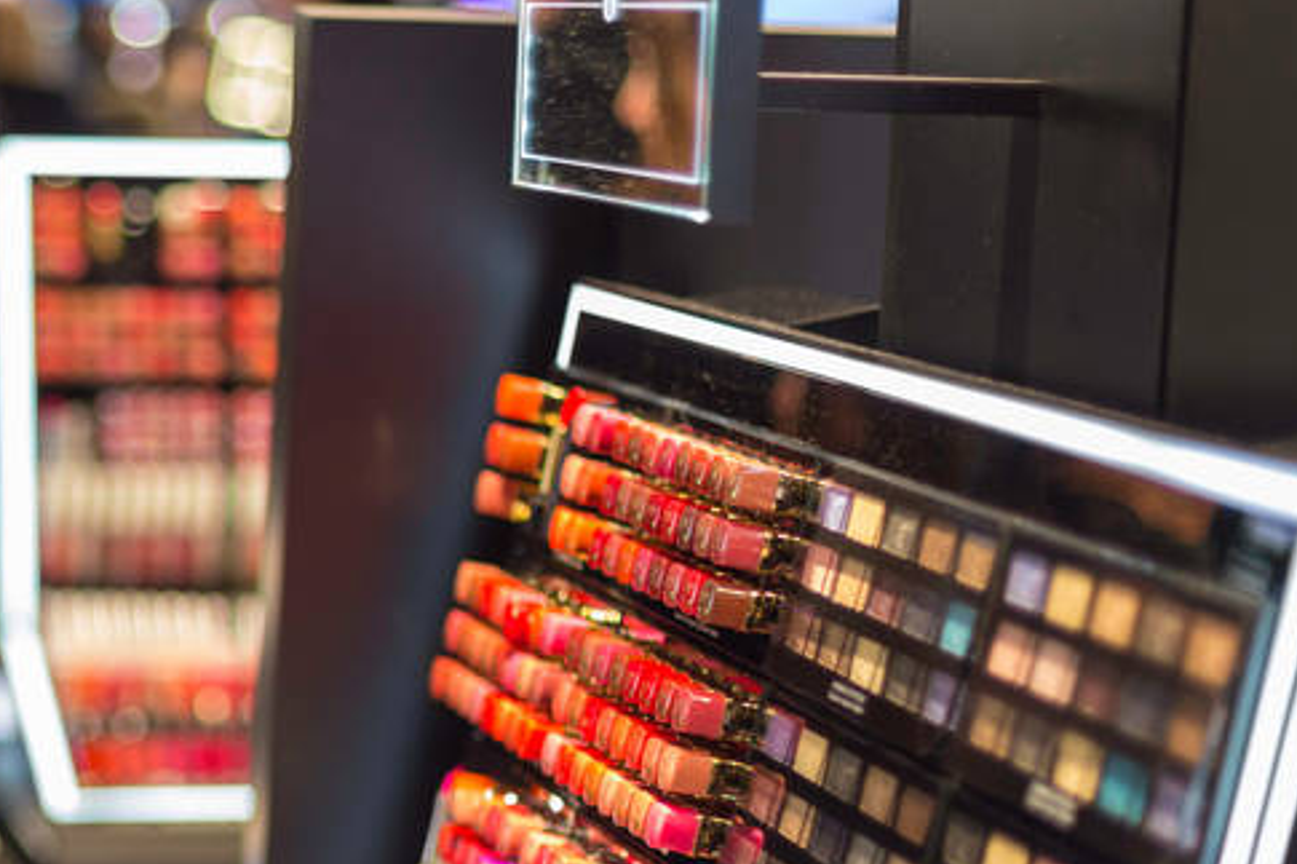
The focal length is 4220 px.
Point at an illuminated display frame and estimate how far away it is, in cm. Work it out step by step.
Position in the image: (22, 458)
Opposite edges: (70, 822), (76, 137)
Size in the image = √((76 - 70)² + (822 - 137)²) = 685 px
Actual size ≈ 65.2 cm
Distance from the camera = focal length · actual size / size in the image = 4220 · 65.2 / 685 = 401.7 cm
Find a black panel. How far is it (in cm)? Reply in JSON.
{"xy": [381, 437], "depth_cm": 219.2}
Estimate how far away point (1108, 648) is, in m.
1.549
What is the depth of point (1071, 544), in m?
1.572
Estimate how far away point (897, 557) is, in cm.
168.6
